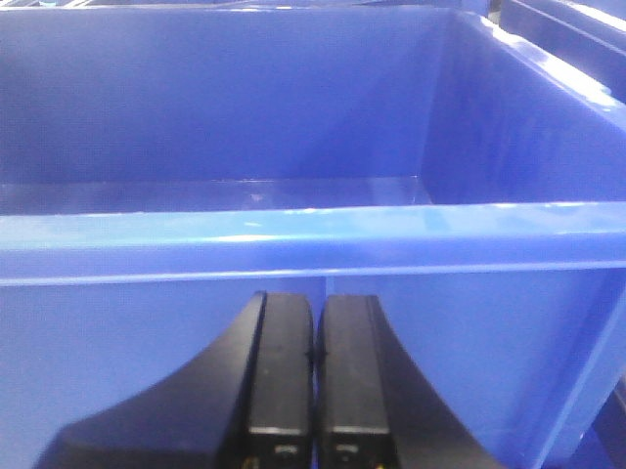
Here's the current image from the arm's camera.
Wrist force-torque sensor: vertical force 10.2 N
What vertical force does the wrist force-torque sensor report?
The wrist force-torque sensor reports a vertical force of 10.2 N.
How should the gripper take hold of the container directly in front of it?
The gripper should open its jaws, straddle the near rim from above, and close gently on the wall before lifting.
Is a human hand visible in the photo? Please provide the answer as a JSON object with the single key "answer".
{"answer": "no"}
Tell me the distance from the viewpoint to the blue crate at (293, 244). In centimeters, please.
That's 12.8 centimeters.
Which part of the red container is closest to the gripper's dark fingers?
The container is blue rather than red, and its near wall and rim are closest to the fingers.
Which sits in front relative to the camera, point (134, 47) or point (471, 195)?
Point (471, 195) is the nearer one.
